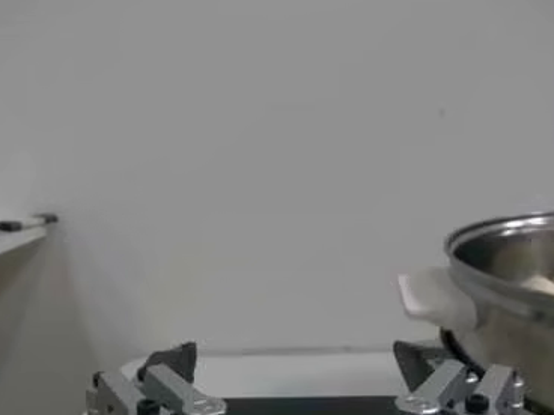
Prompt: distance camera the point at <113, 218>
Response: 0.706 metres

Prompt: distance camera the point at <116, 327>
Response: 0.728 metres

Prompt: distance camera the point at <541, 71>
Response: 0.629 metres

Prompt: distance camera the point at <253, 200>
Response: 0.684 metres

